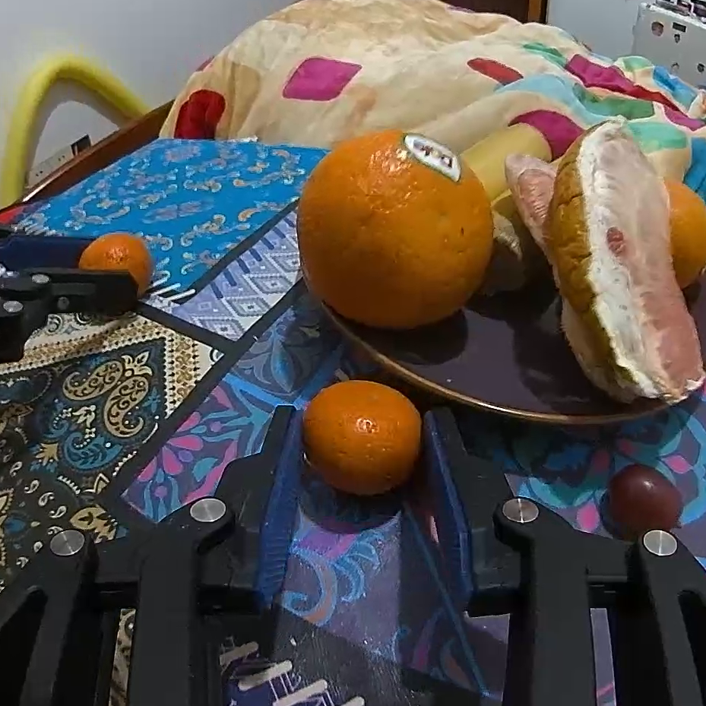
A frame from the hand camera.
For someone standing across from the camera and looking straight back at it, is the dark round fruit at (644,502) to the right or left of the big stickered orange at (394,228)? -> Left
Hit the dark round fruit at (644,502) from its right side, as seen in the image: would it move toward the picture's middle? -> Yes
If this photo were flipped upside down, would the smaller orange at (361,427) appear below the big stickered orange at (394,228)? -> No
